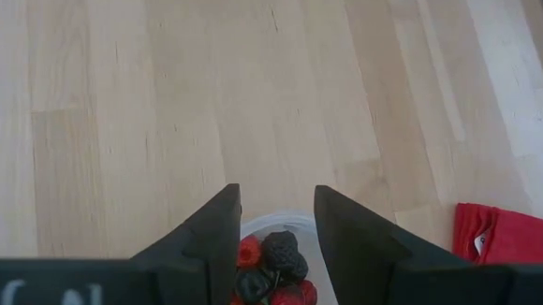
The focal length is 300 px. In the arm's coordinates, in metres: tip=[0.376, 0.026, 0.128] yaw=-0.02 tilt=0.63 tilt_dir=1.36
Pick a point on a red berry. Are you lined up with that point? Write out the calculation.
Red berry: at (250, 250)
Going straight down, the gripper lands at: (239, 222)
Offset right in the image ~ 0.004 m
Offset up in the image ~ -0.019 m
Image right, in the arm's axes = (cos(yaw), sin(yaw)) = (cos(-0.02), sin(-0.02)) = (1.000, -0.020)
Image up, in the arm's axes = (-sin(yaw), cos(yaw)) = (0.020, 1.000)
Move = offset right * image right + offset up * image up = 0.004 * (1.000, -0.020) + (-0.019) * (0.020, 1.000) = (0.004, -0.019) m
Goal = tip + move = (0.376, 0.026) + (0.004, -0.019) = (0.380, 0.007) m
Distance to move = sqrt(0.004**2 + (-0.019)**2) = 0.019 m
Lined up (within 0.02 m)? 0.019 < 0.02, so yes
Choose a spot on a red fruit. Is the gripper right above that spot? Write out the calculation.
Red fruit: at (287, 298)
Going straight down, the gripper lands at: (239, 222)
Offset right in the image ~ 0.027 m
Offset up in the image ~ -0.049 m
Image right, in the arm's axes = (cos(yaw), sin(yaw)) = (cos(-0.02), sin(-0.02)) = (1.000, -0.020)
Image up, in the arm's axes = (-sin(yaw), cos(yaw)) = (0.020, 1.000)
Move = offset right * image right + offset up * image up = 0.027 * (1.000, -0.020) + (-0.049) * (0.020, 1.000) = (0.026, -0.050) m
Goal = tip + move = (0.376, 0.026) + (0.026, -0.050) = (0.402, -0.024) m
Distance to move = sqrt(0.026**2 + (-0.050)**2) = 0.056 m
Lined up (within 0.02 m)? 0.056 >= 0.02, so no
